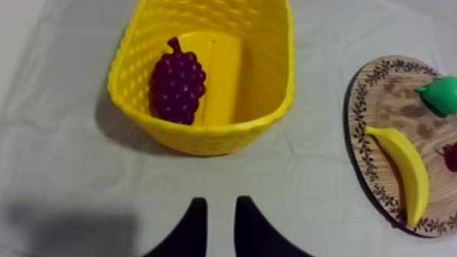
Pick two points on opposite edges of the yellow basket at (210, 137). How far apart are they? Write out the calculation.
True span ≈ 19.8 cm
Opposite edges: (109, 72), (293, 72)
Apparent span = 293 − 109 = 184 px
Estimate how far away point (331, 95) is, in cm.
42.5
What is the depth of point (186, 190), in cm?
37.1
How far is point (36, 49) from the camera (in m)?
0.448
